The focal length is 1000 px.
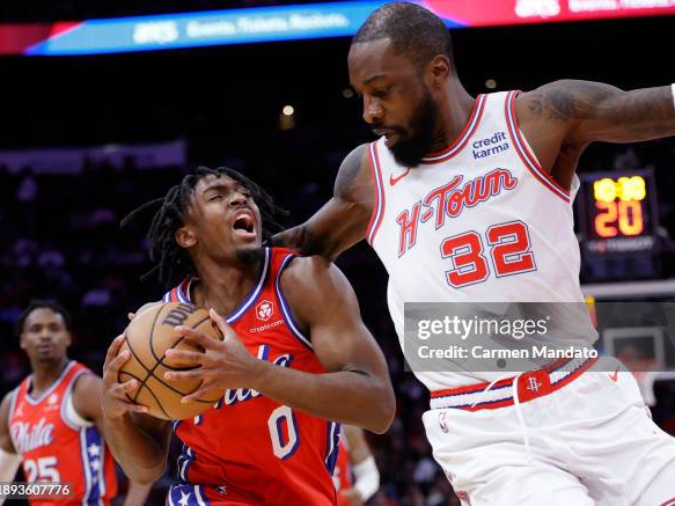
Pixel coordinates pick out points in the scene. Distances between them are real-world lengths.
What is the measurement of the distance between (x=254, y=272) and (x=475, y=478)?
118 centimetres

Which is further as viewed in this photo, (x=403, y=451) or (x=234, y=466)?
(x=403, y=451)

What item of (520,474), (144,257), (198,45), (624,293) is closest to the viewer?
(520,474)

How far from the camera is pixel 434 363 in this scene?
2946 millimetres

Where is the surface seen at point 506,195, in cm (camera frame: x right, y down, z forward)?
(49, -17, 289)

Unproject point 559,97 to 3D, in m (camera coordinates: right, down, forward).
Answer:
(0.64, -0.45, 2.90)

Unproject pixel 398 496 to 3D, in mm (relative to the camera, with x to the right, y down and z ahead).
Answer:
(696, 2758, 11350)

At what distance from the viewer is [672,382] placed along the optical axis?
11.3 metres

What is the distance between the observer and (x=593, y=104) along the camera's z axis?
2844 mm

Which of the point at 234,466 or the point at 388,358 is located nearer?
the point at 234,466

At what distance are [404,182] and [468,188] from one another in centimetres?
23

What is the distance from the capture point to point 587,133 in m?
2.88

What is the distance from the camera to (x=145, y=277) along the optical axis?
3883mm

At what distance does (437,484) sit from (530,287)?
8.75 m

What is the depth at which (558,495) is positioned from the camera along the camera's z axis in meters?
2.60

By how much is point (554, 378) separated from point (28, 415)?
446 cm

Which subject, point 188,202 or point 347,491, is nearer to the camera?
point 188,202

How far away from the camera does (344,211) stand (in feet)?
11.2

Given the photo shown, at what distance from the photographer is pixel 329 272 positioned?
345 cm

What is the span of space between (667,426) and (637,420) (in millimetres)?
8988

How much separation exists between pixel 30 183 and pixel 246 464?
11829 mm

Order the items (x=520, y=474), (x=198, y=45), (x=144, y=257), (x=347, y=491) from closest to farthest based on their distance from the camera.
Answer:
(x=520, y=474) → (x=347, y=491) → (x=198, y=45) → (x=144, y=257)

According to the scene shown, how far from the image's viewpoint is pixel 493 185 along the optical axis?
2913mm
